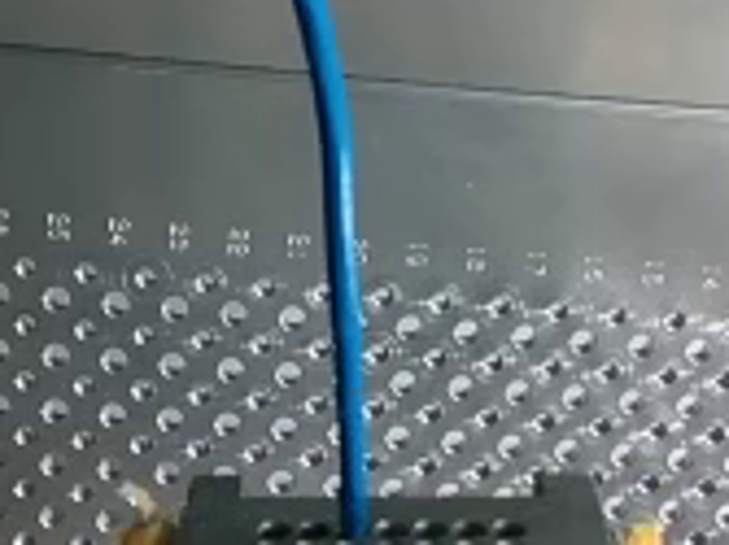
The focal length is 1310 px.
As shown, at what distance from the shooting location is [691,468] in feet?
1.506

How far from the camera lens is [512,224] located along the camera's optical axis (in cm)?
44.0

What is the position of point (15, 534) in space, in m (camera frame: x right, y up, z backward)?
(-0.125, -0.093, -0.464)

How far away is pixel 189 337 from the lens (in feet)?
1.471

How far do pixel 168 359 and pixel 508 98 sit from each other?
145 mm

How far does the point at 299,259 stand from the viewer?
442 millimetres

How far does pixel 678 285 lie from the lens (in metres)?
0.445

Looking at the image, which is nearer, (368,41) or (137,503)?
(368,41)

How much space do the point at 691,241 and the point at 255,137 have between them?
0.149 metres

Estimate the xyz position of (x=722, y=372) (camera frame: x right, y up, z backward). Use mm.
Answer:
(123, -35, -452)

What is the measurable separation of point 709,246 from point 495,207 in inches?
2.88

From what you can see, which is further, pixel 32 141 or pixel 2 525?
pixel 2 525

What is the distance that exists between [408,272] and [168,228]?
8.1cm

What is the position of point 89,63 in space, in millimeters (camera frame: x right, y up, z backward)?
(-88, 66, -428)

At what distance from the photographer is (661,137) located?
0.433 metres

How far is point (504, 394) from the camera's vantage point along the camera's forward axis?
1.485 feet

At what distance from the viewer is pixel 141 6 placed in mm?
424

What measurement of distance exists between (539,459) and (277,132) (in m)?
0.145

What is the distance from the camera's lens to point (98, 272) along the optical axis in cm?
44.3

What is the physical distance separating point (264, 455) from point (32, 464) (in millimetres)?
81
